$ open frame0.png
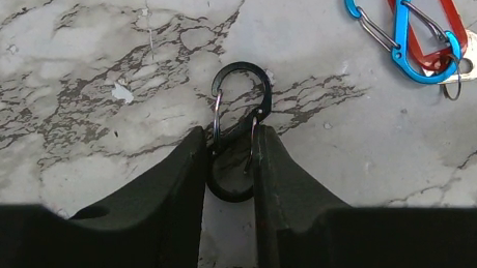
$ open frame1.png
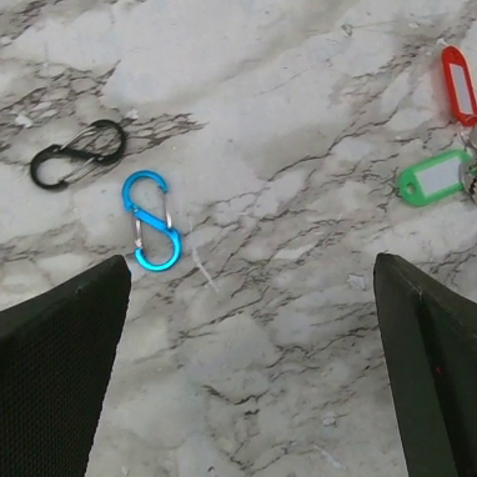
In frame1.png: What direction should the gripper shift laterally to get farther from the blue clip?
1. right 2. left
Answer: 1
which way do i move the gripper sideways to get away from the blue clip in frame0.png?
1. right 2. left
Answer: 2
